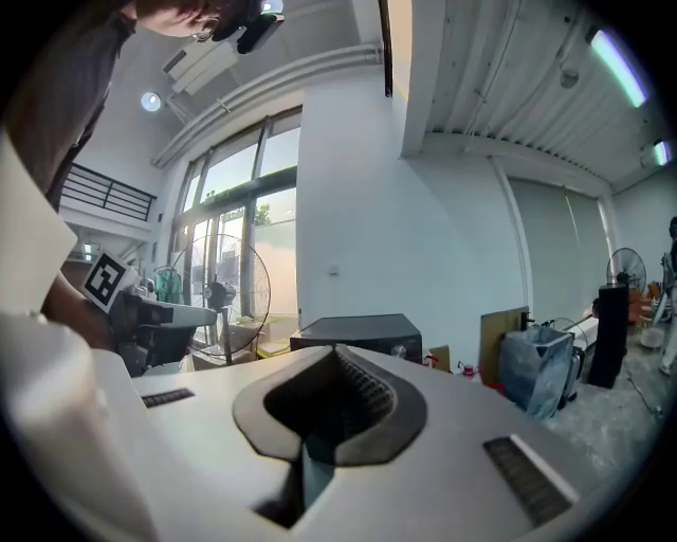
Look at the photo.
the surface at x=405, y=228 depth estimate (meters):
1.41
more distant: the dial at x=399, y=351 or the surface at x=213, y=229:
surface at x=213, y=229
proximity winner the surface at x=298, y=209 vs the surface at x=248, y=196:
surface at x=298, y=209
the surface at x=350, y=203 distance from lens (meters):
1.53
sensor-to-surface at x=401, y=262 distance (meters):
1.39
